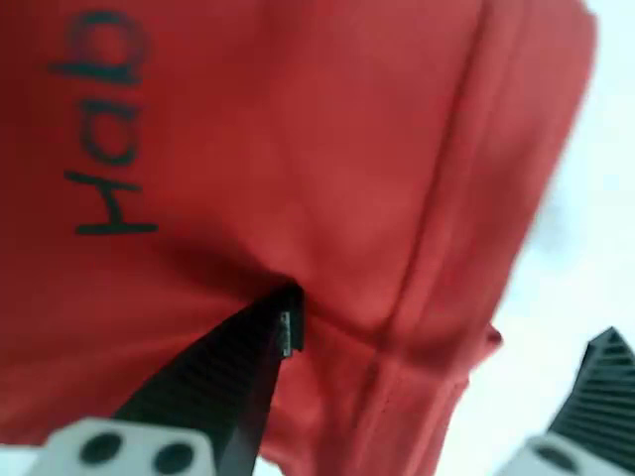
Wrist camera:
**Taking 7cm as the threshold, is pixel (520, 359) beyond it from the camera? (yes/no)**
yes

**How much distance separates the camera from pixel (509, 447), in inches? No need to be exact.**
7in

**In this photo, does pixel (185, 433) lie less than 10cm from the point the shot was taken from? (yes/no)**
yes

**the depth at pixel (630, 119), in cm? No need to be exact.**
10cm

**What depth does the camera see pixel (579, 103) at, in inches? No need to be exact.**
4in

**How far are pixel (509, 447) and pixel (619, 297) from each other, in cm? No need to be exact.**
9cm

